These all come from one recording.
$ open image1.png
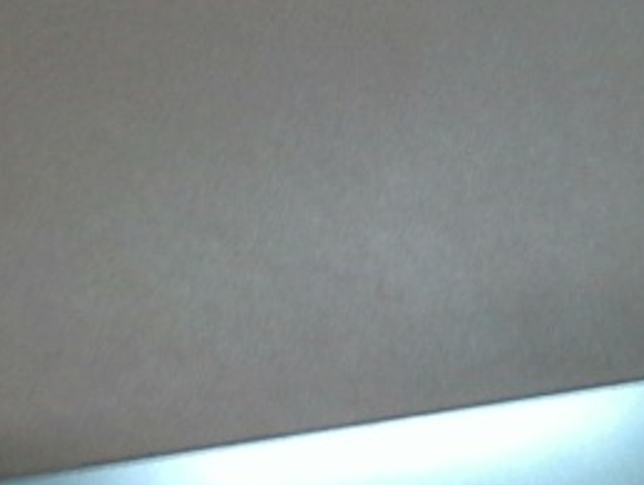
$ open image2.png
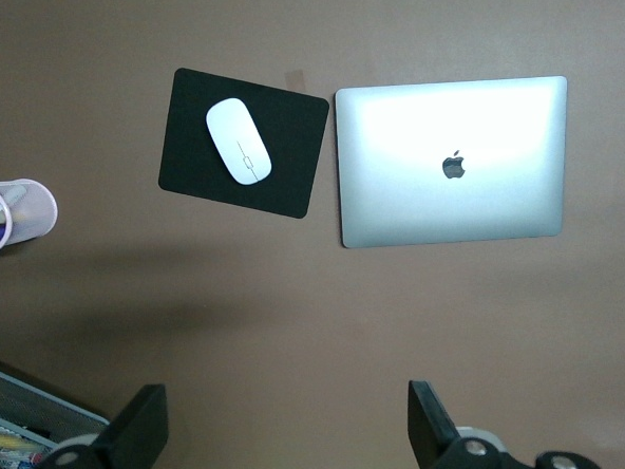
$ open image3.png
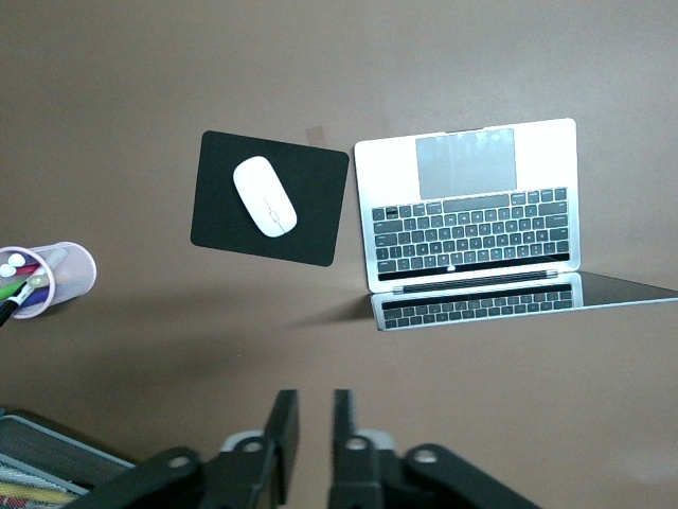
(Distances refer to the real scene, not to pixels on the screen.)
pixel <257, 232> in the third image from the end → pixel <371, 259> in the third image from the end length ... 33 millimeters
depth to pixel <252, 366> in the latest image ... 609 millimeters
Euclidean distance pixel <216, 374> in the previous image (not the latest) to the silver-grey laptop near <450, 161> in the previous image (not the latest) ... 449 millimeters
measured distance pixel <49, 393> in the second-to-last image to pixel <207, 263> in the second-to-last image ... 319 millimeters
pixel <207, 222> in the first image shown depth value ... 262 millimeters
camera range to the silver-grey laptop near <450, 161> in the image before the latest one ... 543 millimeters
